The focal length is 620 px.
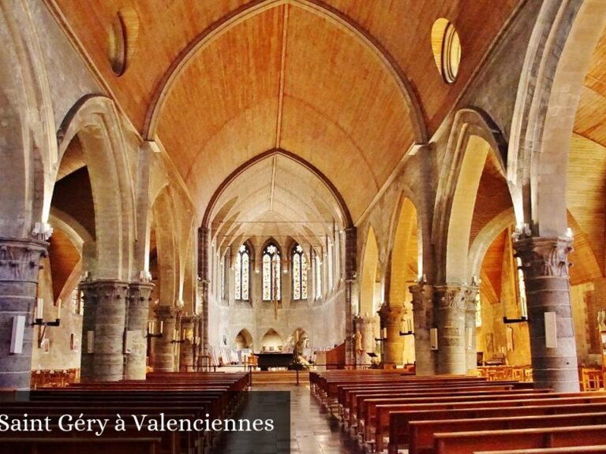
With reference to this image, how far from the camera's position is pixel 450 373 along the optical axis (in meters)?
15.4

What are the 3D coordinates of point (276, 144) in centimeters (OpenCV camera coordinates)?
(-121, -381, 2842)

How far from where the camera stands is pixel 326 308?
4063 centimetres

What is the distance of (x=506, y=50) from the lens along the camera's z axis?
463 inches

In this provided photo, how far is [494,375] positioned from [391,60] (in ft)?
32.8

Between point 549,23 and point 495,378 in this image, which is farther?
point 495,378

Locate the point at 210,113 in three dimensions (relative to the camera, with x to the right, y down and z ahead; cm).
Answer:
(-316, -386, 2105)

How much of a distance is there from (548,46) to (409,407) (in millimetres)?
6606

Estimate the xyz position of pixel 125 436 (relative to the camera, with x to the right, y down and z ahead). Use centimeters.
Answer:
(-143, 168, 497)

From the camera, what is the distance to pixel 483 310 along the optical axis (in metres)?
27.6

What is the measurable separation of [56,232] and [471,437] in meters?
21.7

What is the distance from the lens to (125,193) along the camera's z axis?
49.1 ft

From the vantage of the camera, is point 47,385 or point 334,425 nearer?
point 334,425

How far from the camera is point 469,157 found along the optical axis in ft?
48.2

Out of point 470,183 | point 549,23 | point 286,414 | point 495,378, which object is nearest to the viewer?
point 549,23

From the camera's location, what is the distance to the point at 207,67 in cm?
1825

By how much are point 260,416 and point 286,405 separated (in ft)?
8.02

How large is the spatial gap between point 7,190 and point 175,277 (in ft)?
41.6

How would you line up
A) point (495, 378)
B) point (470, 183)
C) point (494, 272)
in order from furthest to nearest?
1. point (494, 272)
2. point (495, 378)
3. point (470, 183)

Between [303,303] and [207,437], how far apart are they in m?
38.5

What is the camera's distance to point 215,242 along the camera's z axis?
37.0m

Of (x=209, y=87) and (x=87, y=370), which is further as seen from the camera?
(x=209, y=87)

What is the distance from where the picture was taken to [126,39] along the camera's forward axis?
14.4 metres
